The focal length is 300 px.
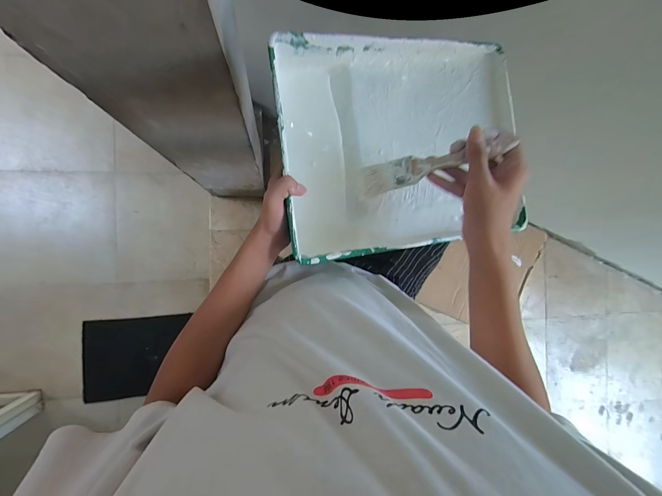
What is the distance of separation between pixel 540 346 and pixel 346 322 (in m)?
1.33

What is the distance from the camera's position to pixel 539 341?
124.8 cm

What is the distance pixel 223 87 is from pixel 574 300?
150.9 cm

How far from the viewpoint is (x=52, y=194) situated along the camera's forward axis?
5.121 ft

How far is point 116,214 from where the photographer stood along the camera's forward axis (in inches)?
64.88

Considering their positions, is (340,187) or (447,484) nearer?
(447,484)

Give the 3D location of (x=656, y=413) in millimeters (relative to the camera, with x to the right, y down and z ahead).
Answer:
(1449, 736, 1330)

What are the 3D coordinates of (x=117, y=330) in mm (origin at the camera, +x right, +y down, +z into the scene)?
(-1196, 464, 1673)

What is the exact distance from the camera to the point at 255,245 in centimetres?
37.7

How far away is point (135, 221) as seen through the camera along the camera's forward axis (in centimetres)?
167.2

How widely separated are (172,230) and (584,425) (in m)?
2.23

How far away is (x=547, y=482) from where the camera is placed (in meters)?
0.15

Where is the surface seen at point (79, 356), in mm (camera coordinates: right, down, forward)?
(-1387, 596, 1647)

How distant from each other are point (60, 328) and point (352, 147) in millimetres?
2026

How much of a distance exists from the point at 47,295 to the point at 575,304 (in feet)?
8.54

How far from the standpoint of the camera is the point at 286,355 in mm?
261

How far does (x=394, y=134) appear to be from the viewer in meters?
0.43

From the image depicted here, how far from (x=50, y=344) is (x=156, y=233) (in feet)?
2.65

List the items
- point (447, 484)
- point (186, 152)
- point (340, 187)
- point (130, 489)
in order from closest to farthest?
point (447, 484) → point (130, 489) → point (340, 187) → point (186, 152)

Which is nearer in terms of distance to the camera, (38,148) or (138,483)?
(138,483)

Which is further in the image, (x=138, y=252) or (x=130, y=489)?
(x=138, y=252)

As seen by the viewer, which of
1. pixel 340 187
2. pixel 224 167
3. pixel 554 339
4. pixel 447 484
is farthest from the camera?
pixel 554 339

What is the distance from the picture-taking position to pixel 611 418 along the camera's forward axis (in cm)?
130.8
